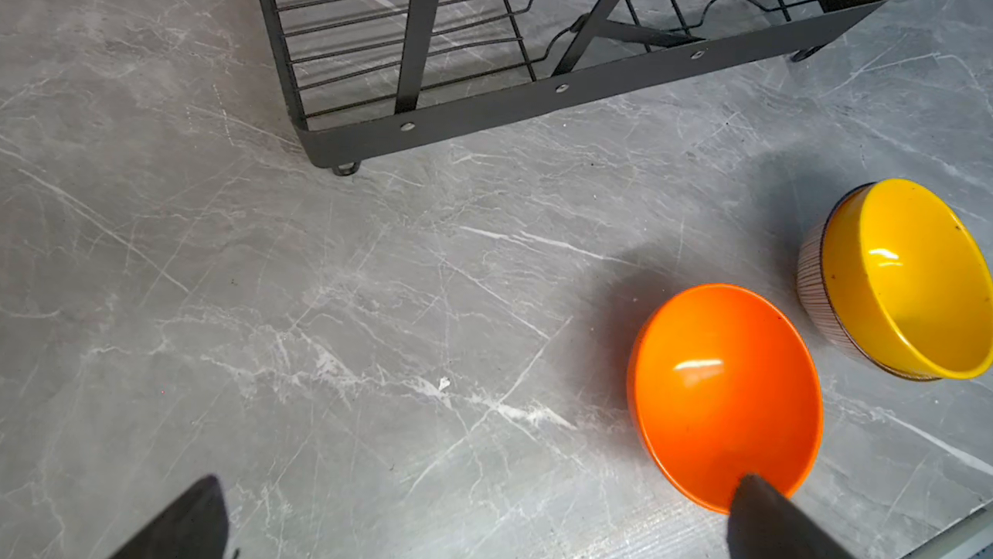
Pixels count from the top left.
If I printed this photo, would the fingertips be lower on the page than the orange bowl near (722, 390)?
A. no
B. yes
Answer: B
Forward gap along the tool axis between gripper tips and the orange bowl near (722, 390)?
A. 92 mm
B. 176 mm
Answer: B
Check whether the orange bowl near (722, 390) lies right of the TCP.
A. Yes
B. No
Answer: A
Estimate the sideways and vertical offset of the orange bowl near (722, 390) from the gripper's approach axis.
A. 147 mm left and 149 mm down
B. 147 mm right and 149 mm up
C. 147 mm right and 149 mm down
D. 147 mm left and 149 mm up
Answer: C
